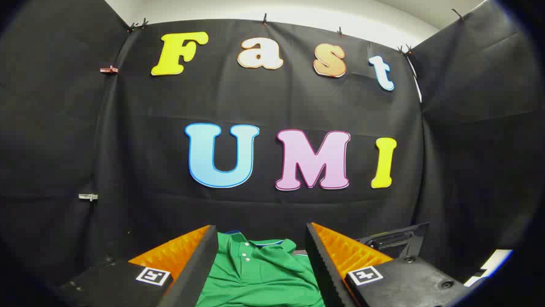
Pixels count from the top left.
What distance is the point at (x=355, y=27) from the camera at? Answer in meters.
~1.163 meters

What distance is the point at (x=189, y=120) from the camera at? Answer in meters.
~0.943 meters

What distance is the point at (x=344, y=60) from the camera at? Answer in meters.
~1.104 meters

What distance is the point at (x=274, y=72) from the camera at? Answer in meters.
~1.028 meters

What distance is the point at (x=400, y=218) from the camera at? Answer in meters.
~1.127 meters

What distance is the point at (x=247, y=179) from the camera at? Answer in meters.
~0.973 meters

